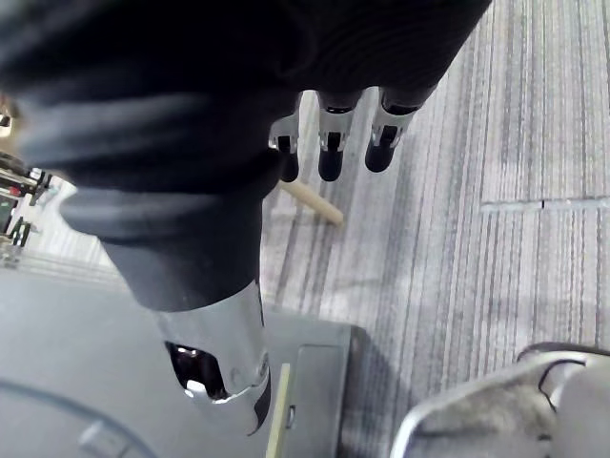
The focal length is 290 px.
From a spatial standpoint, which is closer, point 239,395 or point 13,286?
point 239,395

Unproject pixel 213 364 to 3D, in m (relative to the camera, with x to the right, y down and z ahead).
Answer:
(-0.020, 0.029, 0.068)

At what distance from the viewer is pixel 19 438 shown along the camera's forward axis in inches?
5.76

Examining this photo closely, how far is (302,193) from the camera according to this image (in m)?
0.470

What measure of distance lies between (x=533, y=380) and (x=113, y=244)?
346mm

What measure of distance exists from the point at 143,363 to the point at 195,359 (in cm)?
16.6

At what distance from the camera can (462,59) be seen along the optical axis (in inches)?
17.90

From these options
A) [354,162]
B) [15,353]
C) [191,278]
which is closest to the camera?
[191,278]

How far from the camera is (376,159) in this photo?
167 millimetres

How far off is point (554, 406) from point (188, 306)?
337 mm

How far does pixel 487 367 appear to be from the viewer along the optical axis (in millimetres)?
305

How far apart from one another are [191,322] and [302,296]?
45.7 centimetres

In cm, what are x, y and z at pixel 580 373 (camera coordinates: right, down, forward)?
(24.6, 11.5, 24.1)

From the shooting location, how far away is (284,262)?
0.565 metres

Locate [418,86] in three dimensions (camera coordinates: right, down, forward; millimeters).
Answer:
(32, -41, 75)

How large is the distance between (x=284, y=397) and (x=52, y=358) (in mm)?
205

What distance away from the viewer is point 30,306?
16.1cm

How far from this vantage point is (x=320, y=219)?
53.7 centimetres

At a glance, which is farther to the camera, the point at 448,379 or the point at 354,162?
the point at 354,162

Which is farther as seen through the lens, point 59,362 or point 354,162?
point 354,162

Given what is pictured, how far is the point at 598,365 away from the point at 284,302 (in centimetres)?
40.8

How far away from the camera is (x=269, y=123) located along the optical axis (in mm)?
52

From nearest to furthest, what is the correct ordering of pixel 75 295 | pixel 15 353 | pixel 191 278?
1. pixel 191 278
2. pixel 15 353
3. pixel 75 295
